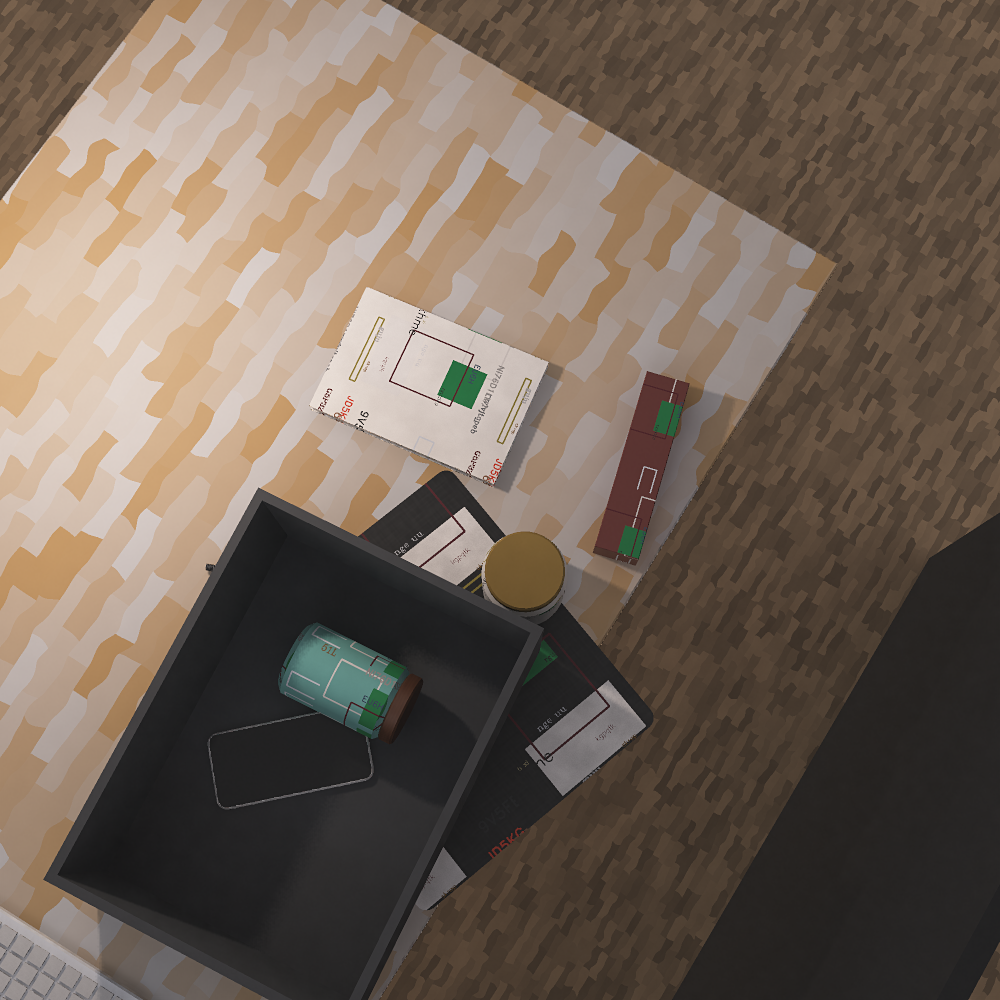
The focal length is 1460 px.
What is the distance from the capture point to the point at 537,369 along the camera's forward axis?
156.6 cm

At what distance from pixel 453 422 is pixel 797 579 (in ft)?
3.11

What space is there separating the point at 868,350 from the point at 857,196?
27.2cm

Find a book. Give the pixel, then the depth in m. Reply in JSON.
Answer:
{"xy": [429, 386], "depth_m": 1.562}

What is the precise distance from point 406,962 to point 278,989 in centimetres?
93.7

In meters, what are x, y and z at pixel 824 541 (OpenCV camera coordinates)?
(0.517, 0.066, 2.332)

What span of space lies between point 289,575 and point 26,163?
1.29 metres

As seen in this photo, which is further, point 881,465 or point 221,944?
point 881,465

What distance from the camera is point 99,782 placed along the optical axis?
1.32 metres

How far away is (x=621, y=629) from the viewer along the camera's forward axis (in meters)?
2.30

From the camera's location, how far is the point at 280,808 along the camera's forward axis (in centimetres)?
147.7

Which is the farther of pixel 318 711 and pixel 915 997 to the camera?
pixel 318 711

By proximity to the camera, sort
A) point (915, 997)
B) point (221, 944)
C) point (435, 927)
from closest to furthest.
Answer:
1. point (915, 997)
2. point (221, 944)
3. point (435, 927)

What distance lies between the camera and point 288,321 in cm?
159.6

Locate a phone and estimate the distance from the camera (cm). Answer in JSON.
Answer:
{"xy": [286, 759], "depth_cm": 148.0}

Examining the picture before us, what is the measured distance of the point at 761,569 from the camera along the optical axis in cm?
232.3

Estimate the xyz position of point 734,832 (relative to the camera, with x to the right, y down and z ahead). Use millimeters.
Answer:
(358, 507, 2232)

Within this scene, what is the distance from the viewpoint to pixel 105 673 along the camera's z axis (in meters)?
1.51

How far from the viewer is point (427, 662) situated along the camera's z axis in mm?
1510
